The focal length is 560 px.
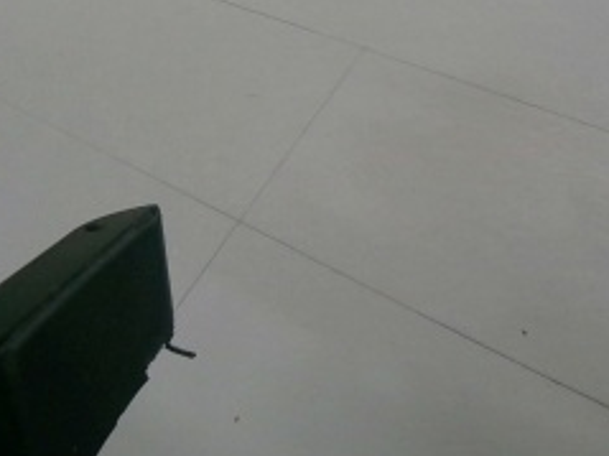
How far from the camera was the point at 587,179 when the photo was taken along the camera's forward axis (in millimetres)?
185

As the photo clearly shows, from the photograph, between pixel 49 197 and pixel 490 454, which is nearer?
pixel 490 454

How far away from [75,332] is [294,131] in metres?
0.162

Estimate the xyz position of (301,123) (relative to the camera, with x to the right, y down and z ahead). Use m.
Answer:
(0.000, -0.043, 0.227)

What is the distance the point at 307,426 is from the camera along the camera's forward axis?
6.92 inches

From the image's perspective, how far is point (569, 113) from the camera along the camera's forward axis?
0.197 metres

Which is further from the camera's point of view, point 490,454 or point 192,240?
point 192,240

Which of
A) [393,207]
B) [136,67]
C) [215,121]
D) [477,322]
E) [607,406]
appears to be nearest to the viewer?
[607,406]

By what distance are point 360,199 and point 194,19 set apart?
132mm

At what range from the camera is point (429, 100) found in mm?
216

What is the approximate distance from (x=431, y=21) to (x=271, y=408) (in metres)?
0.170

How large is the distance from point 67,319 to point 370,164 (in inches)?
5.99

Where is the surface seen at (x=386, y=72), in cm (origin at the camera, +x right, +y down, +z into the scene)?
(3.4, -6.5, 22.7)

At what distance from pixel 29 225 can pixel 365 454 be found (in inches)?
6.31

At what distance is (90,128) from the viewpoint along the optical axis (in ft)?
0.830

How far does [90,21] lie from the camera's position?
28.5 cm

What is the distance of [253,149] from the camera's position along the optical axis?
227mm

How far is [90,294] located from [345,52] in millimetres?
187

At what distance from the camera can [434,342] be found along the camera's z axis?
0.176m

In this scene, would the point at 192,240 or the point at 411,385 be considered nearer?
the point at 411,385

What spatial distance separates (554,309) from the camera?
0.557 ft

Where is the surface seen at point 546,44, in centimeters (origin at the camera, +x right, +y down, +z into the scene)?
(10.0, -7.6, 21.4)

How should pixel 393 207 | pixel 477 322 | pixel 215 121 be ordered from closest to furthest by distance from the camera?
pixel 477 322 < pixel 393 207 < pixel 215 121
